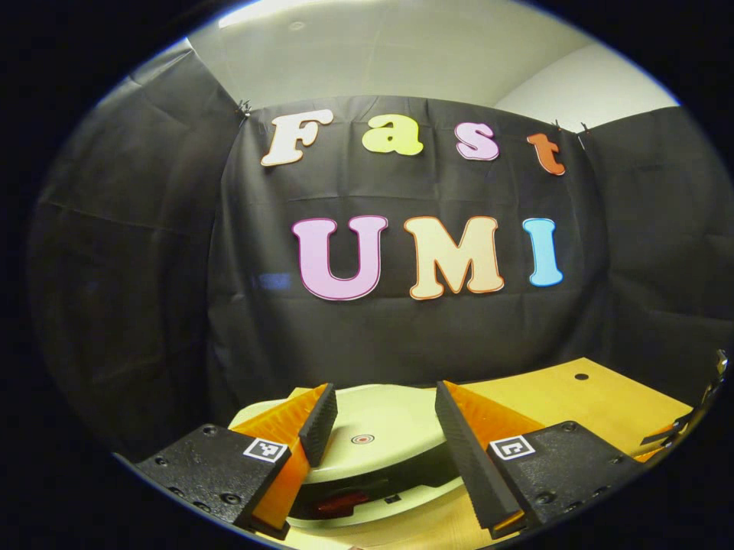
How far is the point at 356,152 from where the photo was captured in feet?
2.377

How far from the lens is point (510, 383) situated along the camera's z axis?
623mm

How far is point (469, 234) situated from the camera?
2.386ft

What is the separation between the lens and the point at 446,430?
0.324 ft

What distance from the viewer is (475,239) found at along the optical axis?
0.726 meters

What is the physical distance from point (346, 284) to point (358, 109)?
758 millimetres

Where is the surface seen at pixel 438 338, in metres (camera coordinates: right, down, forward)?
(0.227, 0.234, 0.726)

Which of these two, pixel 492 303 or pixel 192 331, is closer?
pixel 192 331

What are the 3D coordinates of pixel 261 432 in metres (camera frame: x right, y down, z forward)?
(-0.050, 0.080, 0.079)

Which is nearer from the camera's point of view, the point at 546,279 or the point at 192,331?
the point at 192,331

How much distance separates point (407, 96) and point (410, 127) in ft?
0.733

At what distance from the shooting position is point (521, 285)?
71.3 cm

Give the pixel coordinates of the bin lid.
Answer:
(386, 427)

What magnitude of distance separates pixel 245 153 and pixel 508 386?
1.313 m

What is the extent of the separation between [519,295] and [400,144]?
72.9 centimetres

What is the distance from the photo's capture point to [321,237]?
0.736 m

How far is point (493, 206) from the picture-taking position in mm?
727
